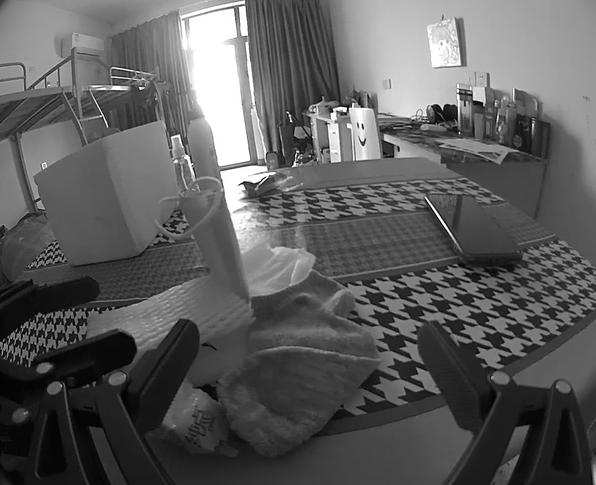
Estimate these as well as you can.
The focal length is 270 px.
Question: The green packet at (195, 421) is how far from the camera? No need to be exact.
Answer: 4 inches.

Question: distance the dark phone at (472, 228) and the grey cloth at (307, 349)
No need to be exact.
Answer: 9 inches.

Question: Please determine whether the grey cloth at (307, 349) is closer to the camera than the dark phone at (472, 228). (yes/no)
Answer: Yes.

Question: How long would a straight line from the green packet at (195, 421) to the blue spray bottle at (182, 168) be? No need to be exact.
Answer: 17 inches.

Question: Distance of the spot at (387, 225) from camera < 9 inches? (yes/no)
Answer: No.

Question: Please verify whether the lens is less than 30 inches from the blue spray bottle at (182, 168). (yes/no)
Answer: Yes.

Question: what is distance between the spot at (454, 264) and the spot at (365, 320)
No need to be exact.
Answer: 5 inches.

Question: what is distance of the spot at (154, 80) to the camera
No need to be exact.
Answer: 97 inches.

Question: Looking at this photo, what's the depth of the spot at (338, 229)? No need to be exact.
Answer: 12 inches.

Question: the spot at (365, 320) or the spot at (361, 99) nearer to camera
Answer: The spot at (365, 320).

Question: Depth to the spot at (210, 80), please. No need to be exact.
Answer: 128 inches.

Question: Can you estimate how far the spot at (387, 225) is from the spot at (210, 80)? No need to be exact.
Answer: 159 inches.

